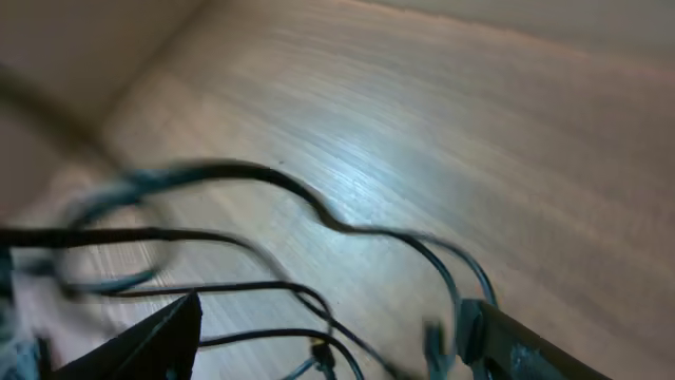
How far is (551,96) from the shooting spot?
336 millimetres

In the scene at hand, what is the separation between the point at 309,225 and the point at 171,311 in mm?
323

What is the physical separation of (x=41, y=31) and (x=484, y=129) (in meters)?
0.845

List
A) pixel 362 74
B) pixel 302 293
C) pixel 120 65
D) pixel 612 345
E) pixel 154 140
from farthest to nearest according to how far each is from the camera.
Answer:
pixel 120 65 > pixel 154 140 > pixel 362 74 > pixel 302 293 > pixel 612 345

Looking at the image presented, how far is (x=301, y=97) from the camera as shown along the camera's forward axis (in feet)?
1.655

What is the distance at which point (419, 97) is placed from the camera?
1.338ft

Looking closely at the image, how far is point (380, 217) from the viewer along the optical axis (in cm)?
36.5

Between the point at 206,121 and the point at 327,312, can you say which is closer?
the point at 327,312

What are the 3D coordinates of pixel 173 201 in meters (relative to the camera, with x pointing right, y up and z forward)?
(-0.254, -0.019, 0.541)

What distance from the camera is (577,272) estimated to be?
0.875ft

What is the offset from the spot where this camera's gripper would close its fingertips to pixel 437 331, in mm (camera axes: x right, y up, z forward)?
(89, -89, 199)

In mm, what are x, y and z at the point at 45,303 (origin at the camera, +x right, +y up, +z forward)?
(-497, -197, 584)

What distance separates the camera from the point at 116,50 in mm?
766

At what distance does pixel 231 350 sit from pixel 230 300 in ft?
0.185

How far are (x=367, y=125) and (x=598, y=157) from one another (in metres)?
0.236

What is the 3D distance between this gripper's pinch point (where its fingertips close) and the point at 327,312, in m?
0.268

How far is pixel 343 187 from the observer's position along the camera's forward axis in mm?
403

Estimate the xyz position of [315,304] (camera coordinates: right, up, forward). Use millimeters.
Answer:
(-19, -120, 356)

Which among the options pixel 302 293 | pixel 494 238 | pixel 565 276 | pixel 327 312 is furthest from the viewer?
pixel 302 293

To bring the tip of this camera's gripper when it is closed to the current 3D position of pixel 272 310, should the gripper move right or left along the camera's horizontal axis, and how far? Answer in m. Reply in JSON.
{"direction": "left", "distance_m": 0.067}

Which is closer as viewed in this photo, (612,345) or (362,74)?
(612,345)

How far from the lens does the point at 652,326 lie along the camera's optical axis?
235mm

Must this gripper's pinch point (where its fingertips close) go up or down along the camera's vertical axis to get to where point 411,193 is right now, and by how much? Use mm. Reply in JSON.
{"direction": "up", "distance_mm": 30}

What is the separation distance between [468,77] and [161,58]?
2.312 feet

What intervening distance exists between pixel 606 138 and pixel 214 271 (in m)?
0.444

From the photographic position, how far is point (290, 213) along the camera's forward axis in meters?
0.422

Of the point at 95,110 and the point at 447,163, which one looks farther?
the point at 95,110
